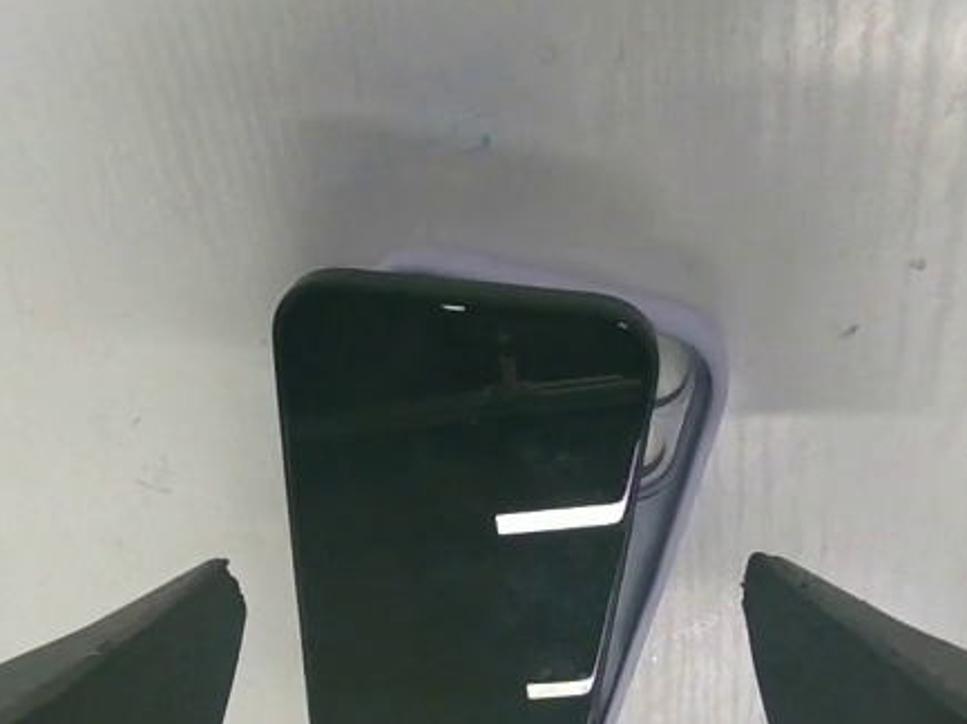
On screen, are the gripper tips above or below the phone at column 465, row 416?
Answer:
below
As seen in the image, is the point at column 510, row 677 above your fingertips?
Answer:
no
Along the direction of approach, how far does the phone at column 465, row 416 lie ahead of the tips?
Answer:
~35 millimetres
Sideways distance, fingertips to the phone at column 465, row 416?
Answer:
5 millimetres left
